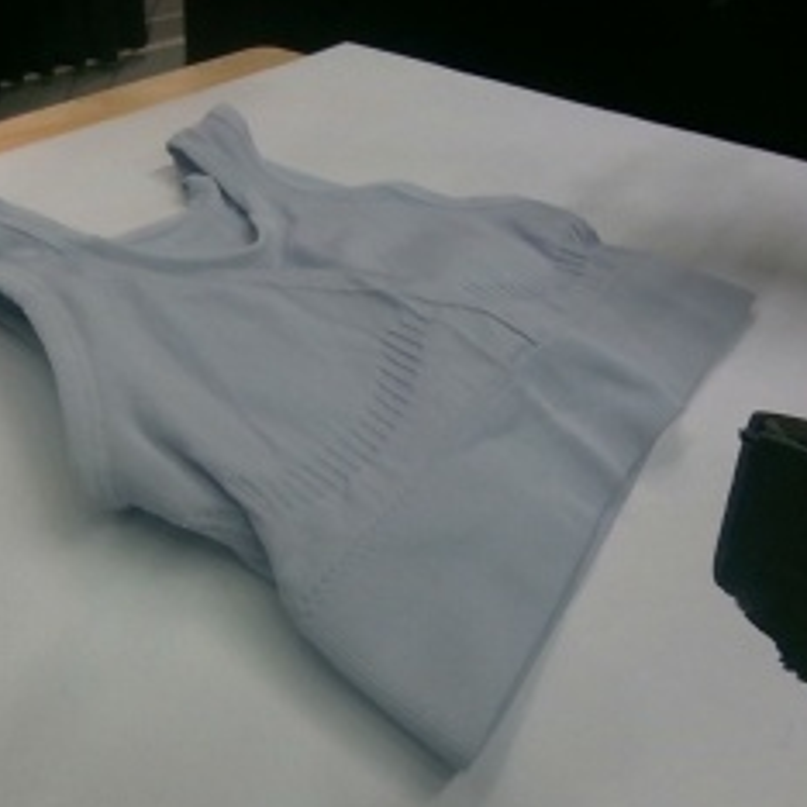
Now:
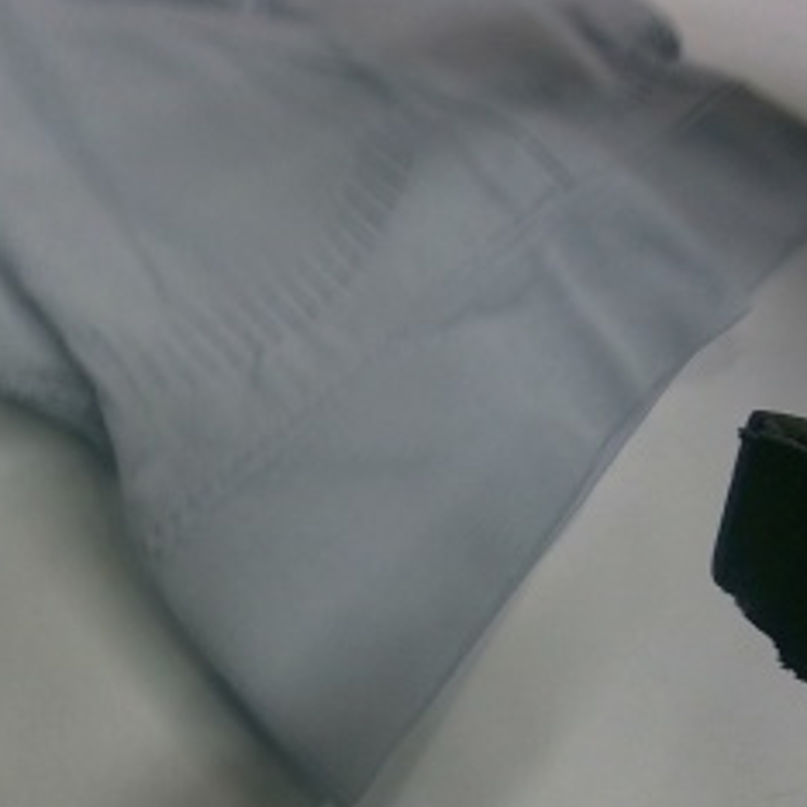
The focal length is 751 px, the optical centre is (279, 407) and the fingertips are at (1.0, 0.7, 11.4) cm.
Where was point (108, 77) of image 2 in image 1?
[210, 321]
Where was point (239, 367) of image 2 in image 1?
[336, 490]
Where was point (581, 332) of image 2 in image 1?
[564, 440]
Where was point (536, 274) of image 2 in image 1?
[523, 405]
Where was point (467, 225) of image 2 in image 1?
[467, 380]
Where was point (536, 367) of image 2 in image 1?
[537, 467]
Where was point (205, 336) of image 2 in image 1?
[309, 473]
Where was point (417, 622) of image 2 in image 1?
[490, 643]
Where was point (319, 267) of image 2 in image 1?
[374, 420]
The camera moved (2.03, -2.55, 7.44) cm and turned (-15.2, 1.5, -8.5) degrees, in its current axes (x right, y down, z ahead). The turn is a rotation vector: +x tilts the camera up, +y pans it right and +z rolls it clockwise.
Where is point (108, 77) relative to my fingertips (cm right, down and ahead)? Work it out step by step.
Match in image 1: (210, 321)
Lens distortion: small
Corrected for the turn = (210, 321) rotated by (15.2, -1.5, 8.5) degrees = (214, 96)
Parallax in x = 214 - 108 = 106 px
Pixels from centre = 214 - 279 = -65 px
Depth = (focal length × move right - pixels from centre × move ahead) / parallax = (751 × 2.03 - (-65) × 7.44) / 106 = (1524.53 - (-483.6)) / 106 = 2008.13 / 106 = 18.9 cm
Right of the camera = (x - centre x) × depth / focal length = (108 - 279) × 18.9 / 751 = -4.3 cm
Down from the camera = (y - centre y) × depth / focal length = (77 - 407) × 18.9 / 751 = -8.3 cm
Offset = (right, down, depth) - fingertips = (-4.3, -8.3, 18.9) - (1.0, 0.7, 11.4) = (-5.3, -9.0, 7.5) cm
Would closing now pinch that exact spot? no
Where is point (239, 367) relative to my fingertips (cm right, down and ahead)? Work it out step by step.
Match in image 1: (336, 490)
Lens distortion: small
Corrected for the turn = (336, 490) rotated by (15.2, -1.5, 8.5) degrees = (318, 296)
Parallax in x = 318 - 239 = 79 px
Pixels from centre = 318 - 279 = 39 px
Depth = (focal length × move right - pixels from centre × move ahead) / parallax = (751 × 2.03 - 39 × 7.44) / 79 = (1524.53 - 290.16) / 79 = 1234.37 / 79 = 15.6 cm
Right of the camera = (x - centre x) × depth / focal length = (239 - 279) × 15.6 / 751 = -0.8 cm
Down from the camera = (y - centre y) × depth / focal length = (367 - 407) × 15.6 / 751 = -0.8 cm
Offset = (right, down, depth) - fingertips = (-0.8, -0.8, 15.6) - (1.0, 0.7, 11.4) = (-1.8, -1.5, 4.2) cm
Would closing now pinch that exact spot? no
